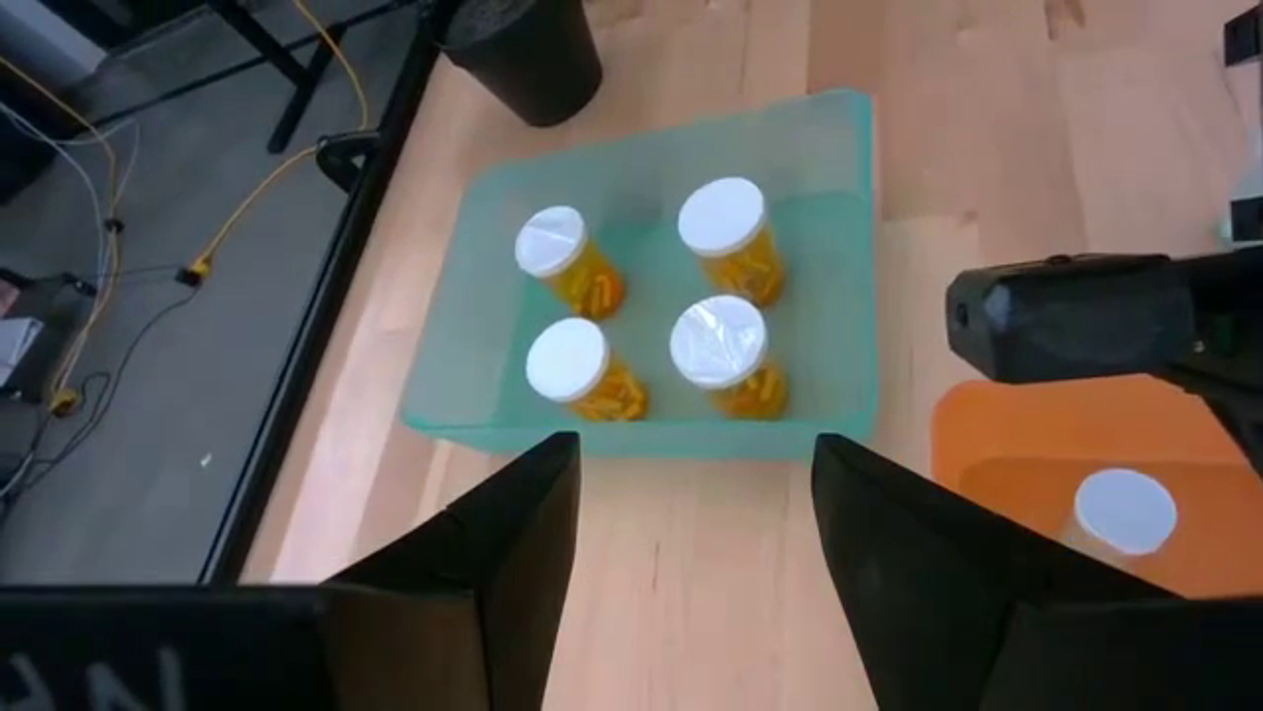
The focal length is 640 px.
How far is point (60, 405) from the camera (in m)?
2.532
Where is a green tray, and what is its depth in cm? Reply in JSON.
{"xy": [652, 297], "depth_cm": 40.2}
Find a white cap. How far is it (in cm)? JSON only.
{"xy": [1125, 508], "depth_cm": 20.2}
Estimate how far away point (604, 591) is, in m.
0.329
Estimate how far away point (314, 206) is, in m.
2.389
